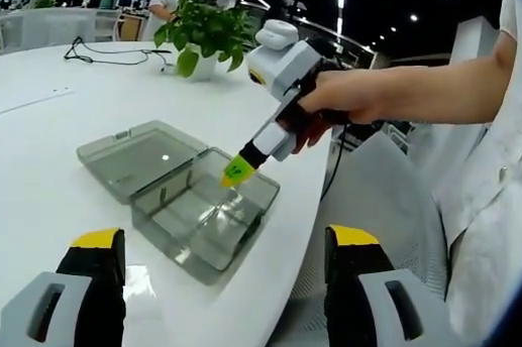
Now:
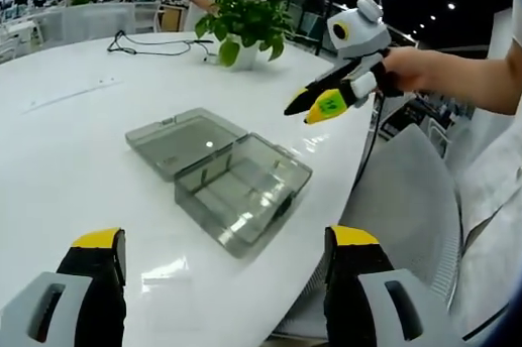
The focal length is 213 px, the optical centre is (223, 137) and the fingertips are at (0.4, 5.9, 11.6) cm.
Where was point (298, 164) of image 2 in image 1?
[264, 180]
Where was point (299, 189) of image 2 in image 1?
[267, 206]
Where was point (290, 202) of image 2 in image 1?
[259, 221]
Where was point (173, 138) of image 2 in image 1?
[128, 154]
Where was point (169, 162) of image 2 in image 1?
[124, 182]
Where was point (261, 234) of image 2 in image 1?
[230, 259]
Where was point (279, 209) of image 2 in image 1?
[248, 230]
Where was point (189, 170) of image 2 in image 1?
[146, 190]
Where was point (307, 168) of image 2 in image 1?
[274, 184]
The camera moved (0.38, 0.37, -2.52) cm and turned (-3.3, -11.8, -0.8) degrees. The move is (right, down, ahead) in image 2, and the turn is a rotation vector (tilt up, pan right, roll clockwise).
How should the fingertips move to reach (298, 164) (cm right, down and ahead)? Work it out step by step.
Match in image 1: (264, 180)
Lens distortion: too large to triangulate
Depth ≈ 29.4 cm
Right of the camera ≈ 10.9 cm
Down from the camera ≈ 4.0 cm
Offset = (right, down, depth) - fingertips = (10.9, 4.0, 29.4) - (0.4, 5.9, 11.6) = (10.5, -1.9, 17.8) cm
Between the fingers? no
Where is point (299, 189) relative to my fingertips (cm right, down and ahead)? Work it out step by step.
Match in image 1: (267, 206)
Lens distortion: too large to triangulate
Depth ≈ 25.1 cm
Right of the camera ≈ 9.6 cm
Down from the camera ≈ 6.6 cm
Offset = (right, down, depth) - fingertips = (9.6, 6.6, 25.1) - (0.4, 5.9, 11.6) = (9.2, 0.7, 13.5) cm
Between the fingers? no
